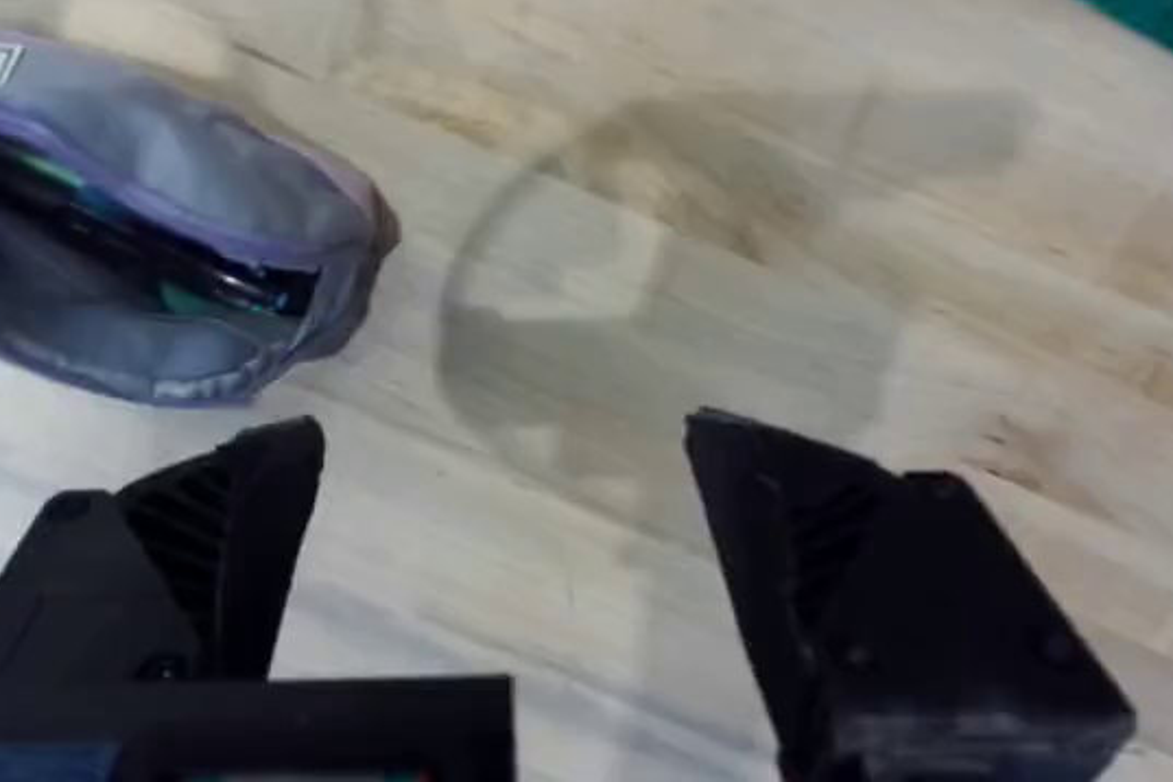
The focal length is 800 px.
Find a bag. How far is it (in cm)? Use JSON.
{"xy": [136, 243], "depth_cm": 33.0}
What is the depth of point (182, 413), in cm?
39.2
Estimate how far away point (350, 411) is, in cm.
38.2
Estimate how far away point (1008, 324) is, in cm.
34.1
